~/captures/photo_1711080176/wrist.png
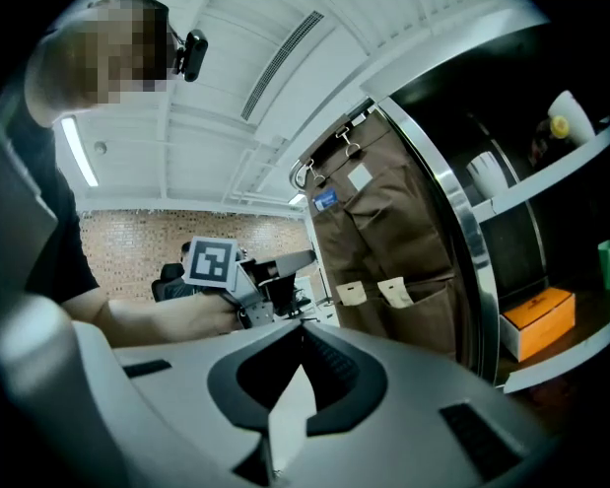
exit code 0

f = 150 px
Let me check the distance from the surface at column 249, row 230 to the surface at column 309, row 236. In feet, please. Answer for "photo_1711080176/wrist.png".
5.1 feet
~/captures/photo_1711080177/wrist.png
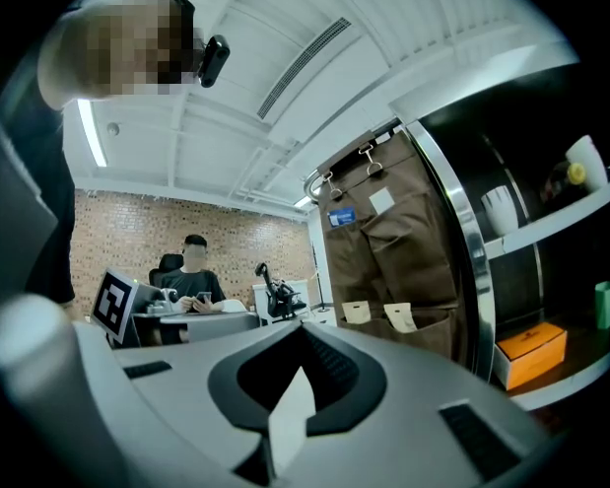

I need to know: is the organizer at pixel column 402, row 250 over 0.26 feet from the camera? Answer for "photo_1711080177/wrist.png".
yes
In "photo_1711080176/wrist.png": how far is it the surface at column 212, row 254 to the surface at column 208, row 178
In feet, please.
9.9 feet
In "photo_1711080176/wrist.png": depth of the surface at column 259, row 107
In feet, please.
4.3 feet
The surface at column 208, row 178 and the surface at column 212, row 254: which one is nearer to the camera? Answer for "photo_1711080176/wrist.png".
the surface at column 212, row 254
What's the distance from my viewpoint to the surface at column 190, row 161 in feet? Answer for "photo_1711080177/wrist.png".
6.5 feet
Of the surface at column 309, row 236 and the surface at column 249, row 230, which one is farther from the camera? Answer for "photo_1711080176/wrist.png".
the surface at column 309, row 236
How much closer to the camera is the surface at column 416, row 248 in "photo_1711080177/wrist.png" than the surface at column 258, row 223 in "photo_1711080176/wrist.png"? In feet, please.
10.3 feet
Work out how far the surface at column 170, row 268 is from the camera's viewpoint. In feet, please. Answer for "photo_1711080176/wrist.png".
3.3 feet
